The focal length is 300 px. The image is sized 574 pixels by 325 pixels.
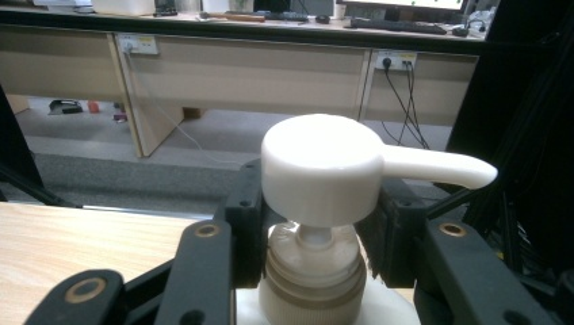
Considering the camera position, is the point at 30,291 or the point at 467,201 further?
the point at 467,201

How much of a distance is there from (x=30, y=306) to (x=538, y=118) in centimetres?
124.1

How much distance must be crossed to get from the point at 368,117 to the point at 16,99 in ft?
7.86

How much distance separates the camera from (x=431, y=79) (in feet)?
4.43

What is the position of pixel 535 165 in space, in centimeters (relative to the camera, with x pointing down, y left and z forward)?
(1.2, -88.3, 103.6)

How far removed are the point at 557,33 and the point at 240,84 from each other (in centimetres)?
116.6

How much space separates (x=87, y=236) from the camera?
0.36 m

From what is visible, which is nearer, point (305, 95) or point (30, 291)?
point (30, 291)

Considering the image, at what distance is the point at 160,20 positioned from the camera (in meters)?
0.85

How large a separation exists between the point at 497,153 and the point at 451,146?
0.500 feet

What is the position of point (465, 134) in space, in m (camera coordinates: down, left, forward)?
(-0.105, -0.670, 1.098)

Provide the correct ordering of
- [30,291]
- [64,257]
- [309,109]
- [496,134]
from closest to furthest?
[30,291], [64,257], [496,134], [309,109]

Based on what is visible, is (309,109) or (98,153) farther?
(98,153)

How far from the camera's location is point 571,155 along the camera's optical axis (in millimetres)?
912

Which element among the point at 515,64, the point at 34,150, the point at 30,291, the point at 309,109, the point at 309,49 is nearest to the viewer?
the point at 30,291

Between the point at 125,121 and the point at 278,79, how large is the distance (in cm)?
128.7

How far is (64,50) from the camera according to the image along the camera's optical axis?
4.614 ft

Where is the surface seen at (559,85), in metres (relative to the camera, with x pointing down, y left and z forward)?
(-0.224, -0.800, 0.856)

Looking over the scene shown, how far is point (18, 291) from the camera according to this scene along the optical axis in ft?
0.98

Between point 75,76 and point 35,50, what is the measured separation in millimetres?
193

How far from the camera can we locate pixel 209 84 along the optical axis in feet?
4.76

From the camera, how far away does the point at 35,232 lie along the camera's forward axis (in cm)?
36.5

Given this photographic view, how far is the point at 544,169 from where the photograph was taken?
3.308ft
